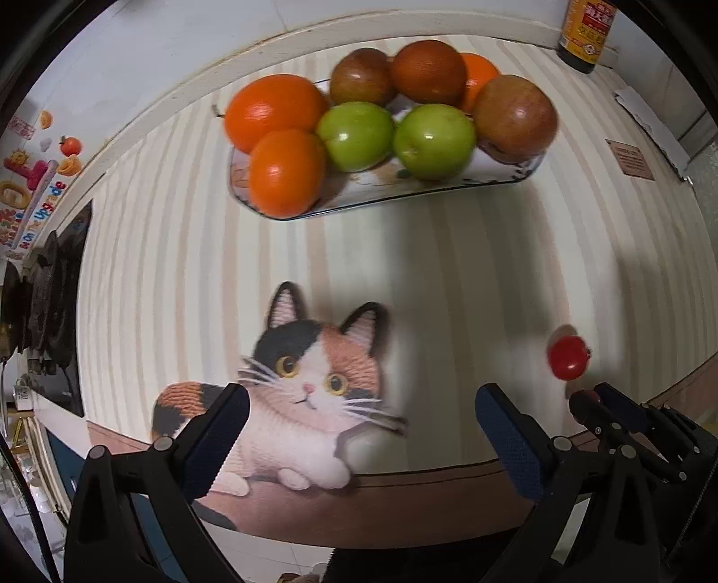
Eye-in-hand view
At which pixel can you see the flat calico cat-shaped mat, and how far away, in inches?
(310, 395), 7.4 inches
Point (313, 477) — depth? I need it in inches.
7.1 inches
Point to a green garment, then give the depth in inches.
I can't answer that: there isn't a green garment in the photo.
Is it more than 5 inches from the camera to the oblong patterned dish at (404, 191)?
yep
Estimate how far from the lens point (474, 163) is. I need it in inches.
7.2 inches
